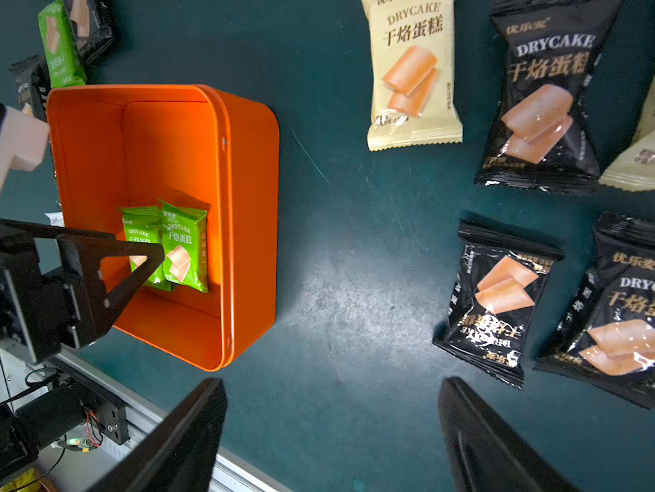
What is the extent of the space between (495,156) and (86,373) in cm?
57.8

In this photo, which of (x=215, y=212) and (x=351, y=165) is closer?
(x=351, y=165)

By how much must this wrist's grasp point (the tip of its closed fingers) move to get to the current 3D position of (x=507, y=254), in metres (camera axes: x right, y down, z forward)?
(0.097, -0.045, 0.060)

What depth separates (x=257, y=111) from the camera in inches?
7.49

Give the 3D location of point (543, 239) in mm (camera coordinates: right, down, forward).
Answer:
(123, -4, 160)

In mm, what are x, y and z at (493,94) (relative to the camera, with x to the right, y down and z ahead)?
(93, -79, 155)

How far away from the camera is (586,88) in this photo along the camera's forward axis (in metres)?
0.139

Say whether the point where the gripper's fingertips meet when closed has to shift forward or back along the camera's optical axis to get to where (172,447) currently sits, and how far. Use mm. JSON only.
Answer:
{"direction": "back", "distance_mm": 21}

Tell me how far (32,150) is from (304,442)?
297mm

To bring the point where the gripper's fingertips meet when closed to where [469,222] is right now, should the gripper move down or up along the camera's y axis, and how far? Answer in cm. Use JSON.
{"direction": "up", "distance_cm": 6.3}

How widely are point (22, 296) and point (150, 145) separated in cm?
16.6

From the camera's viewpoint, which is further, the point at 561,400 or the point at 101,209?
the point at 101,209

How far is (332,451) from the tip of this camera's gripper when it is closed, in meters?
0.205

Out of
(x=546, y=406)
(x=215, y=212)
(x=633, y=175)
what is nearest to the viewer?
(x=633, y=175)

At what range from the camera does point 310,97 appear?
196mm

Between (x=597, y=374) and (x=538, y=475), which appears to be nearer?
(x=538, y=475)

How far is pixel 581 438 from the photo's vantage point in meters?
0.173

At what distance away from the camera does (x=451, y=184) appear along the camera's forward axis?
172 millimetres

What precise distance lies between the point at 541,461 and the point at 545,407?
0.510ft

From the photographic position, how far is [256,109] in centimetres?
19.0

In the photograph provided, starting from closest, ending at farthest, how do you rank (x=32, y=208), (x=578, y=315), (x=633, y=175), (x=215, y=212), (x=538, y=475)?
(x=538, y=475)
(x=633, y=175)
(x=578, y=315)
(x=215, y=212)
(x=32, y=208)

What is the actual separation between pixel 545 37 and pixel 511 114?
31 mm

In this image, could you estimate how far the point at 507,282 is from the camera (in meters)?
0.158

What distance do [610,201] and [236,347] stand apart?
9.43 inches

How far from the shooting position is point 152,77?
0.826 ft

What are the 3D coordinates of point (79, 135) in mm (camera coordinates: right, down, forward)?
(-222, -92, 239)

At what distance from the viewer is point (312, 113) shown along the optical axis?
0.198m
